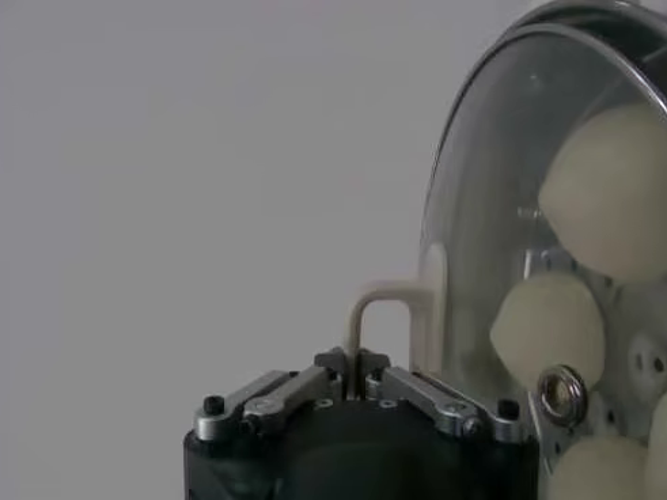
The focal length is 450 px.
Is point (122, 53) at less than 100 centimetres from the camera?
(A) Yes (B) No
A

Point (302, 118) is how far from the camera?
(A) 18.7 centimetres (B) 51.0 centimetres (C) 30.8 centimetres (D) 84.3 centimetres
B

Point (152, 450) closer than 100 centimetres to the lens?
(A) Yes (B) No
A

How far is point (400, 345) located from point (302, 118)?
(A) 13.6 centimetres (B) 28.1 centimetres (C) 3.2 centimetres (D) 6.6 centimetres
B

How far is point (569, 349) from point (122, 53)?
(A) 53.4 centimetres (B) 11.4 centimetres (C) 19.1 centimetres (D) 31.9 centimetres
A

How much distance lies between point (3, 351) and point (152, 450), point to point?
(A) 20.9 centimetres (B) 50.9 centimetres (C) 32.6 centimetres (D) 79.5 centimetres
A

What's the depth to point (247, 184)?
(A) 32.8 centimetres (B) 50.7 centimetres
B

